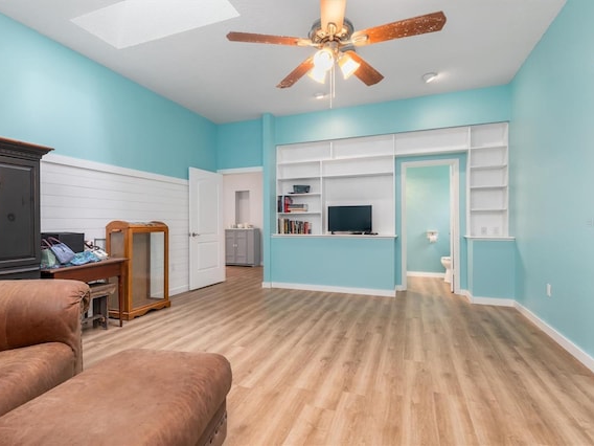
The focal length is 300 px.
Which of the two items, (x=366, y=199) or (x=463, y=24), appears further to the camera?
(x=366, y=199)

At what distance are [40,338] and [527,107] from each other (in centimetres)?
496

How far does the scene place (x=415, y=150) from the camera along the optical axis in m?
4.77

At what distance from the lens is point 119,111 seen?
3803mm

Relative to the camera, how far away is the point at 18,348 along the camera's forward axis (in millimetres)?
1490

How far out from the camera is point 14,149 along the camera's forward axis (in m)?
2.26

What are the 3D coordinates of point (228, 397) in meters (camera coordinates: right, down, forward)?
(-0.44, 1.11, 1.90)

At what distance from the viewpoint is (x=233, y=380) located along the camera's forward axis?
6.92ft

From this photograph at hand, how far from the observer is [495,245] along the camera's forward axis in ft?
13.8

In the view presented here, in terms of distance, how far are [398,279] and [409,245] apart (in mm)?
1471

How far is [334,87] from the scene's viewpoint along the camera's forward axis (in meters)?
4.25

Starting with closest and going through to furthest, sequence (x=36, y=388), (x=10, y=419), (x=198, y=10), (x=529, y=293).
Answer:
(x=10, y=419)
(x=36, y=388)
(x=198, y=10)
(x=529, y=293)

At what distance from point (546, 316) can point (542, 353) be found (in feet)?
2.23

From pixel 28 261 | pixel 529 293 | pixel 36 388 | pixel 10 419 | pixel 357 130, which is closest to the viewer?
pixel 10 419

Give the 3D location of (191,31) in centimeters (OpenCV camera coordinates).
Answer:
(-105, -190, 296)

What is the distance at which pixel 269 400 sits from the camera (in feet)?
6.14

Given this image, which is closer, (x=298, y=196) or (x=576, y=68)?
(x=576, y=68)

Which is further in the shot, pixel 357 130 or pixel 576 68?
pixel 357 130

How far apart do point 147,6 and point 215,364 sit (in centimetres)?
317

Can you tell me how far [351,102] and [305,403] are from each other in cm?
432

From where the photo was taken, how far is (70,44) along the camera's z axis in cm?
315

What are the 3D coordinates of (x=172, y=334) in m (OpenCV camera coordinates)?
(-1.25, 1.11, 2.96)

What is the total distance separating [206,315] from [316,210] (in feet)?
8.53
